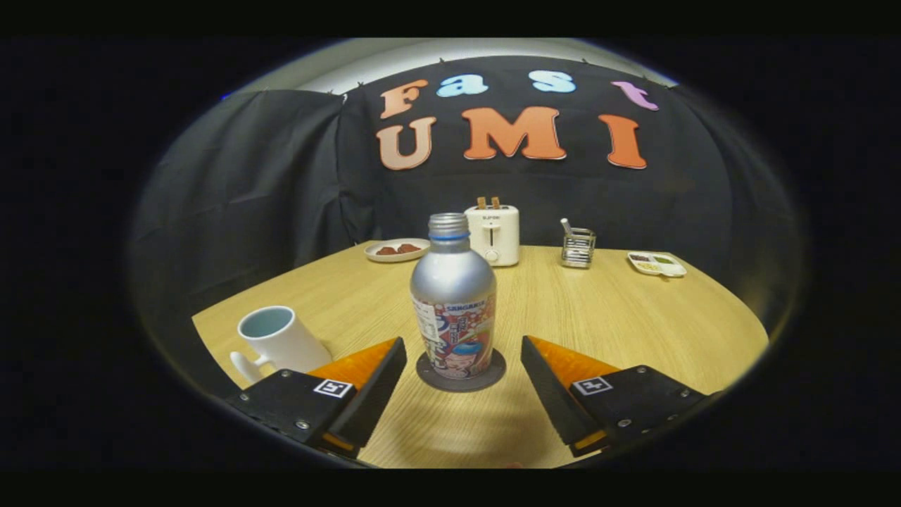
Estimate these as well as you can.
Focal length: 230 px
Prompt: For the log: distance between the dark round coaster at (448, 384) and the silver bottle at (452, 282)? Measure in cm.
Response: 14.1 cm.

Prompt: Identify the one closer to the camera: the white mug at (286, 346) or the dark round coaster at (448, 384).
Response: The white mug.

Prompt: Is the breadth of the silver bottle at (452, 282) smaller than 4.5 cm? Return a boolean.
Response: False

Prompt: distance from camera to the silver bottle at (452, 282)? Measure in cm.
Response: 15.7 cm.

